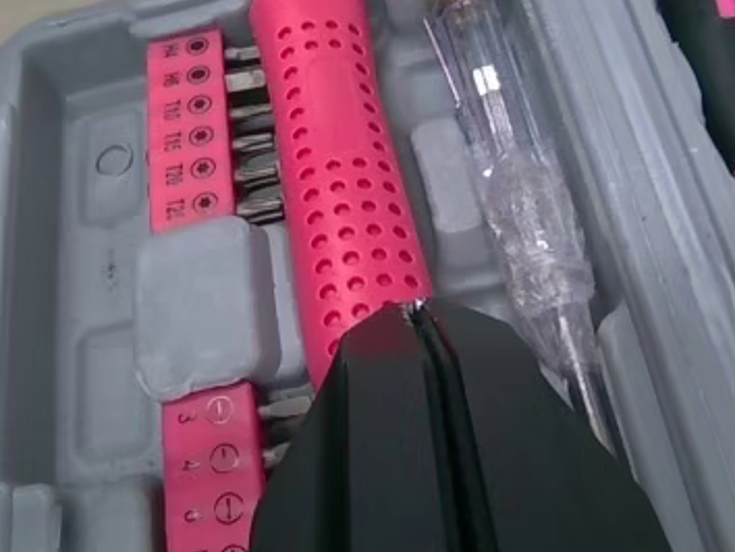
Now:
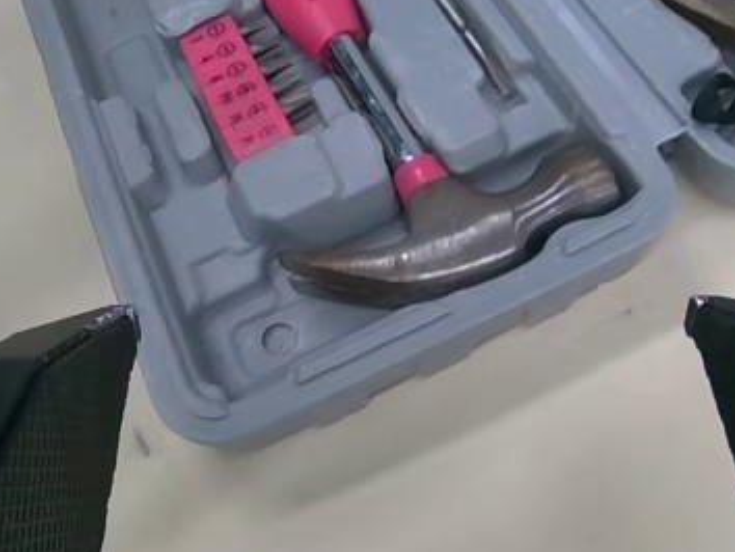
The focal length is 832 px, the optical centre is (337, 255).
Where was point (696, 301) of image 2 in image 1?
out of view
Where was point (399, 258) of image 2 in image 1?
out of view
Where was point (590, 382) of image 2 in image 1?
out of view
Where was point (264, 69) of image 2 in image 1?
hidden
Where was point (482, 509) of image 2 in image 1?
out of view
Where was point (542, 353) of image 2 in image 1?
out of view
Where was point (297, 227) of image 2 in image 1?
out of view
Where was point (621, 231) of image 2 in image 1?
out of view
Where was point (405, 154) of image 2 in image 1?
out of view
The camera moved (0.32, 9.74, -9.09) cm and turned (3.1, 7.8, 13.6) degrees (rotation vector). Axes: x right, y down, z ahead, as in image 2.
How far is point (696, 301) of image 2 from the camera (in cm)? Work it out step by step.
Same point in image 1: out of view, so can't triangulate
Estimated depth ≈ 10.1 cm
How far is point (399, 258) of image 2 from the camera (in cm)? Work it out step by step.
Same point in image 1: out of view, so can't triangulate
Estimated depth ≈ 17.9 cm
